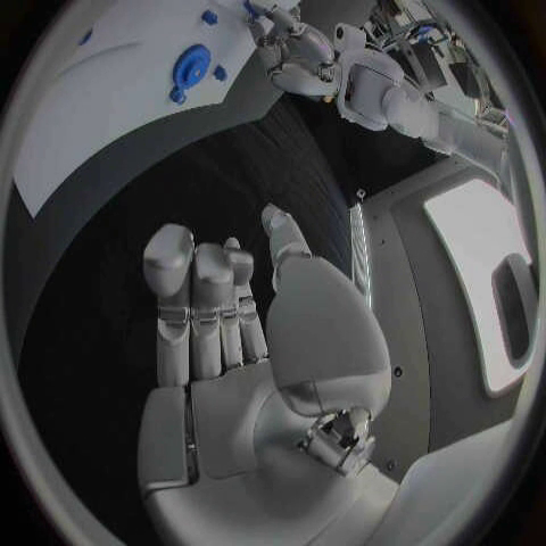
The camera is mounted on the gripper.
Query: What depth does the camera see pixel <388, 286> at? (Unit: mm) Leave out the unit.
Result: 1387
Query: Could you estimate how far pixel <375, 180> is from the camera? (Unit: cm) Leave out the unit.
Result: 213.7
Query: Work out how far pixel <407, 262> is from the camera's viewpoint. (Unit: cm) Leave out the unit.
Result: 129.1
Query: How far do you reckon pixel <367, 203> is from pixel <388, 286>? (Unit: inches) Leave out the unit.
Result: 60.3
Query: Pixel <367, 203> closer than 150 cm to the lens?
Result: nope
